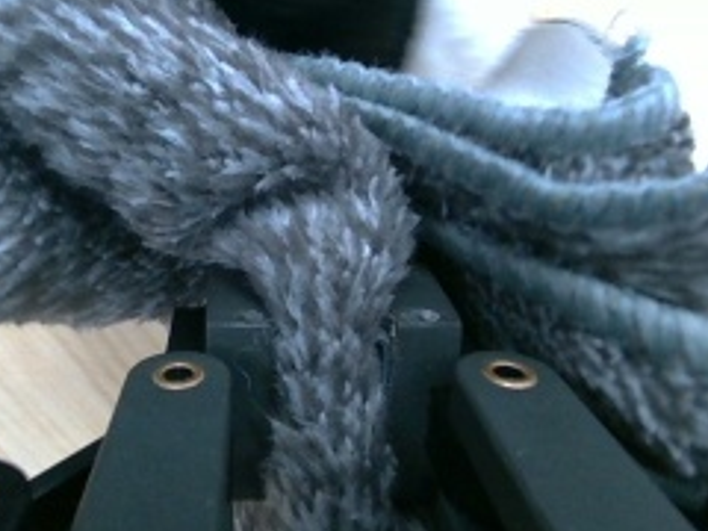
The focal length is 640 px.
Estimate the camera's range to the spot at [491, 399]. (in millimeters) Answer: 70 millimeters or so.
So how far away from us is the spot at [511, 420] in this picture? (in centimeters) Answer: Looks like 6.7 centimeters.
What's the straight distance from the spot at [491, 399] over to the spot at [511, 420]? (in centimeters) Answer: roughly 0.4 centimeters
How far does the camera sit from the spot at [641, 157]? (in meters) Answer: 0.087 meters, roughly.
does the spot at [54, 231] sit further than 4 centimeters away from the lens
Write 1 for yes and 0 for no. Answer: 1
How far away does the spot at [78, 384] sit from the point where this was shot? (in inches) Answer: Around 6.3 inches.
